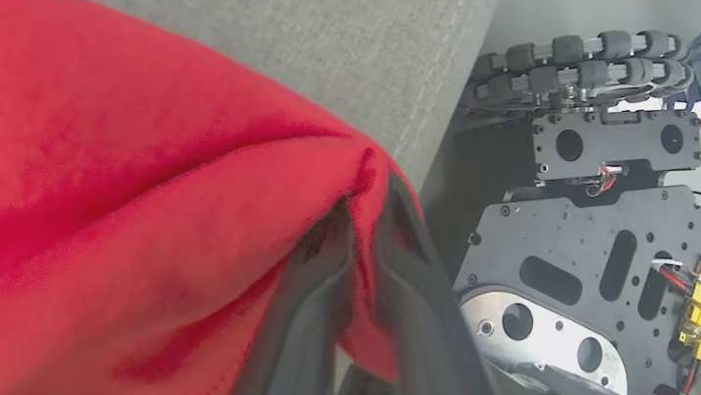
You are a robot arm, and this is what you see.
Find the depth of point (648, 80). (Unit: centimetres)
36 centimetres

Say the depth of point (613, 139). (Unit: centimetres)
39 centimetres

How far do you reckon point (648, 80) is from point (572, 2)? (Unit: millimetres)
315 millimetres

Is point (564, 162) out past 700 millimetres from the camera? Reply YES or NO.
NO

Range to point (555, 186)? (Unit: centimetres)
40 centimetres

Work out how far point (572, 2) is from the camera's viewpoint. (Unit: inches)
24 inches

